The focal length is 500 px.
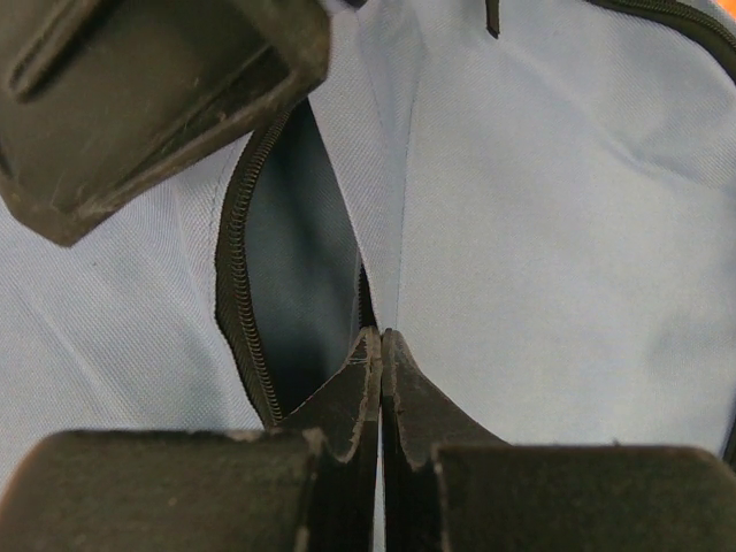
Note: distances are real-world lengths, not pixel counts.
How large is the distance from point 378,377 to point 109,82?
7.2 centimetres

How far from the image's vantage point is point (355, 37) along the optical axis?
0.16 metres

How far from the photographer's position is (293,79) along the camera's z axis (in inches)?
2.72

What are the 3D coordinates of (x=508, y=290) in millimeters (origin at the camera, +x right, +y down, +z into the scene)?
(62, 6, 218)

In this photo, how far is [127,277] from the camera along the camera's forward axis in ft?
0.59

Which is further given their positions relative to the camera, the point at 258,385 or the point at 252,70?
the point at 258,385

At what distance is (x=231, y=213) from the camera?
149 mm

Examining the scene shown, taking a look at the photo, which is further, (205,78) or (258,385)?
(258,385)

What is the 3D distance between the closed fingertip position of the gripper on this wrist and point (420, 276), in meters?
0.07

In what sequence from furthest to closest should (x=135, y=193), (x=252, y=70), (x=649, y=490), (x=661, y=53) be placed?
(x=661, y=53), (x=135, y=193), (x=252, y=70), (x=649, y=490)

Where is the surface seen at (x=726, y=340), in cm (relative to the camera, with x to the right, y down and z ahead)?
(17.0, 3.1, 22.7)

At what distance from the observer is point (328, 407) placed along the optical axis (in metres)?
0.09

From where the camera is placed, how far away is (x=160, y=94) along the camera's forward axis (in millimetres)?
80

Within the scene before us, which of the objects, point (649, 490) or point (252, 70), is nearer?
point (649, 490)

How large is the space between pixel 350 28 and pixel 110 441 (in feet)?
0.52

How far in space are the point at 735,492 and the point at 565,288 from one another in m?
0.20

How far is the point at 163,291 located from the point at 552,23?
0.649 feet

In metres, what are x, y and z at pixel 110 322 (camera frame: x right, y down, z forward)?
(-0.092, 0.017, 0.181)

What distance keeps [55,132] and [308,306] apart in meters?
0.10

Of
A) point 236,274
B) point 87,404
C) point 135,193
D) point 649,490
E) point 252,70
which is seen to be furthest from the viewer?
point 87,404

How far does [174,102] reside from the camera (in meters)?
0.08

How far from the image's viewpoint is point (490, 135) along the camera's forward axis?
215 mm

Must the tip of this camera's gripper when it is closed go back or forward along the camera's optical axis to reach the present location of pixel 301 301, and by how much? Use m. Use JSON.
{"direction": "forward", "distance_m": 0.028}

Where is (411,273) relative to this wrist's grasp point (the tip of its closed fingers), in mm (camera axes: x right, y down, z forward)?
(14, -20, 59)

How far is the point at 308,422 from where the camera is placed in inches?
3.17

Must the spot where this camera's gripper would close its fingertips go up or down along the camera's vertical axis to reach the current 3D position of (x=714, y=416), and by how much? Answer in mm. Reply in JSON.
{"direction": "down", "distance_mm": 49}

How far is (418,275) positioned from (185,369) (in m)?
0.10
